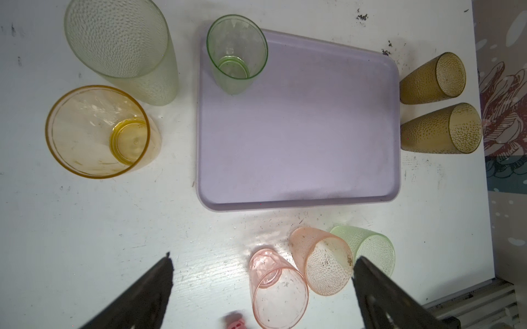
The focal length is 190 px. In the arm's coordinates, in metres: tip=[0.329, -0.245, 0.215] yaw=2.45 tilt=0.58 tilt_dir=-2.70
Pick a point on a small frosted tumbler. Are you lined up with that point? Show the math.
Small frosted tumbler: pixel (244, 62)
Going straight down, the gripper lands at: (225, 203)
Offset right in the image: about 0.027 m
Offset up in the image: about 0.206 m
Image right, in the arm's axes = (cos(yaw), sin(yaw)) = (cos(2.45), sin(2.45)) = (-0.770, 0.638)
Image up, in the arm's axes = (-sin(yaw), cos(yaw)) = (-0.638, -0.770)
Move = offset right * image right + offset up * image up = 0.027 * (-0.770, 0.638) + 0.206 * (-0.638, -0.770) = (-0.152, -0.141) m
Goal = tip + move = (0.329, -0.245) + (-0.152, -0.141) = (0.177, -0.386) m
Distance to move = sqrt((-0.152)^2 + (-0.141)^2) = 0.207 m
Lined up (within 0.02 m)? 0.207 >= 0.02, so no
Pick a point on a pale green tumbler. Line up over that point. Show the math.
Pale green tumbler: pixel (370, 244)
Going straight down, the gripper lands at: (225, 203)
Offset right in the image: about 0.198 m
Offset up in the image: about -0.054 m
Image right, in the arm's axes = (cos(yaw), sin(yaw)) = (cos(2.45), sin(2.45)) = (-0.770, 0.638)
Image up, in the arm's axes = (-sin(yaw), cos(yaw)) = (-0.638, -0.770)
Move = offset right * image right + offset up * image up = 0.198 * (-0.770, 0.638) + (-0.054) * (-0.638, -0.770) = (-0.118, 0.168) m
Goal = tip + move = (0.329, -0.245) + (-0.118, 0.168) = (0.211, -0.077) m
Distance to move = sqrt((-0.118)^2 + 0.168^2) = 0.205 m
Already lined up (within 0.02 m)? 0.205 >= 0.02, so no
